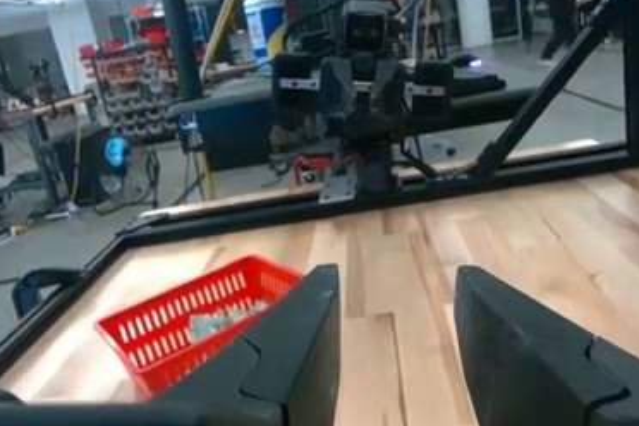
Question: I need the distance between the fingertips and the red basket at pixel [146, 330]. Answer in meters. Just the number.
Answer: 0.384

